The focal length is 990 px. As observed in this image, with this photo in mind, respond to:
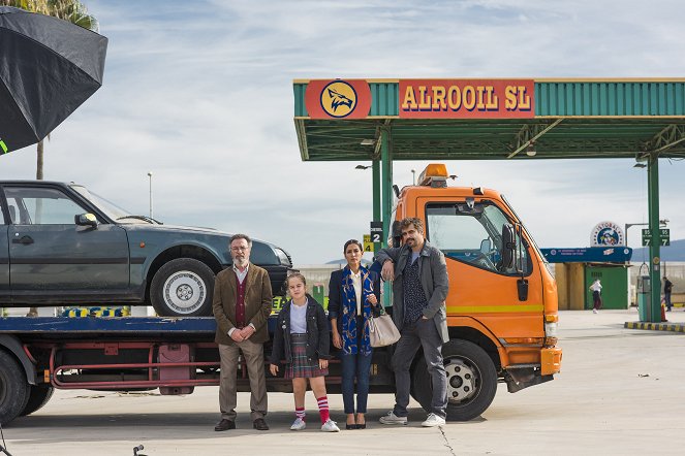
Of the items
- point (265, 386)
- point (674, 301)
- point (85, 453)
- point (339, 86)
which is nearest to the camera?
point (85, 453)

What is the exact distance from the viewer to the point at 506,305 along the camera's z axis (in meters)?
10.1

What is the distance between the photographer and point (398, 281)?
9.90 meters

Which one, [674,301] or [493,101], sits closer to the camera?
[493,101]

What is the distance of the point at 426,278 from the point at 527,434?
1760 mm

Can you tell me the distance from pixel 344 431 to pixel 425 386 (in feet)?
3.44

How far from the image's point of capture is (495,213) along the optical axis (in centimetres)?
1016

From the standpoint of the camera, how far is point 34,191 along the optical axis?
10297mm

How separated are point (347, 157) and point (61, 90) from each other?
2331cm

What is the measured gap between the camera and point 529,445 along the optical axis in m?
8.56

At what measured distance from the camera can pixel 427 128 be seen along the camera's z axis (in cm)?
2583

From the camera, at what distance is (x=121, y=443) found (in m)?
8.93

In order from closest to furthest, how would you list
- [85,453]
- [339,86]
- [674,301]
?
1. [85,453]
2. [339,86]
3. [674,301]

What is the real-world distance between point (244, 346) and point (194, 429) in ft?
3.40

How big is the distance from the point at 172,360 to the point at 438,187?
329cm

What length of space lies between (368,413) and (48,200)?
13.9 feet

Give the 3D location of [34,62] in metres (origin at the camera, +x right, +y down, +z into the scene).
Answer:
(-2.42, -1.30, 7.79)

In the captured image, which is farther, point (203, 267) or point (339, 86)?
point (339, 86)

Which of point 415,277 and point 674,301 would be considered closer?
point 415,277

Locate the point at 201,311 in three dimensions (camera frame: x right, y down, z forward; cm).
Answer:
(-143, 85, 1009)

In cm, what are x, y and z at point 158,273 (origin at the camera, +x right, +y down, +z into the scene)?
(-186, 47, 1004)

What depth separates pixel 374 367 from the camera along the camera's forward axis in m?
10.1

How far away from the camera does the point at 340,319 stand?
9.66m
